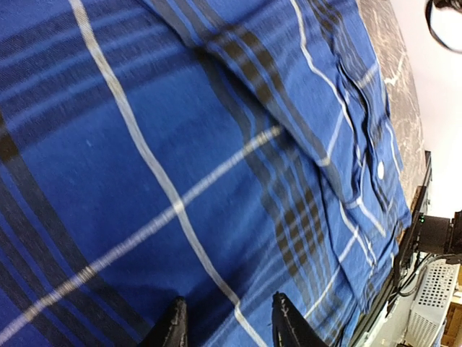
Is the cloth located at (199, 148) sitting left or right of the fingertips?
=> I'd say left.
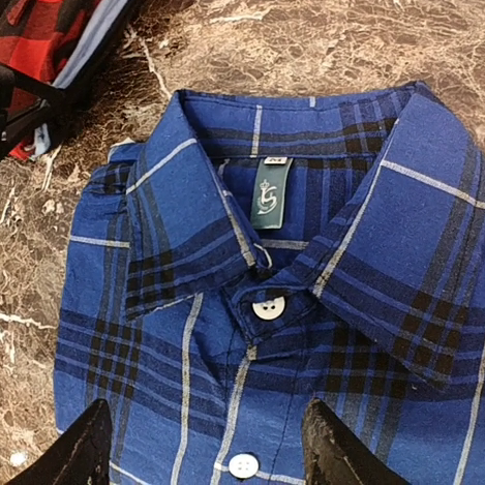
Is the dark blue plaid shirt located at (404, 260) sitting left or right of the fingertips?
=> I'd say right.
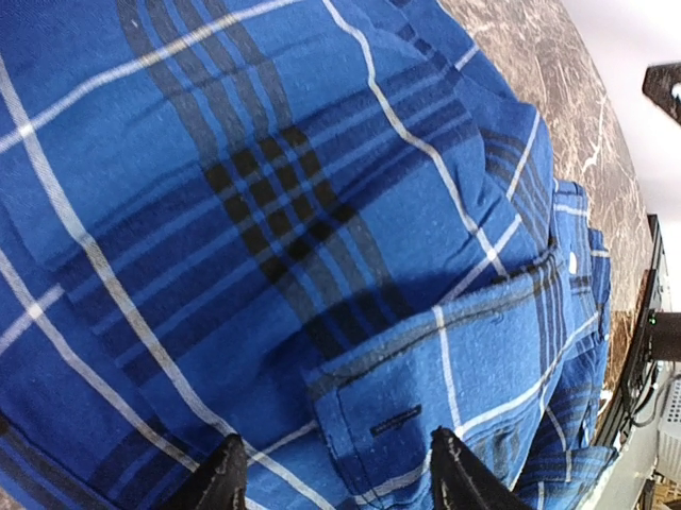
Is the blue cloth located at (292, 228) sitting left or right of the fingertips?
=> I'd say left.
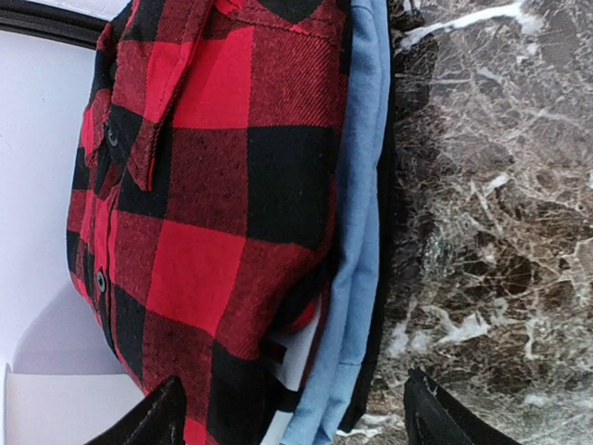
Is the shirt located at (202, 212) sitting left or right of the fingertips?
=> I'd say left.
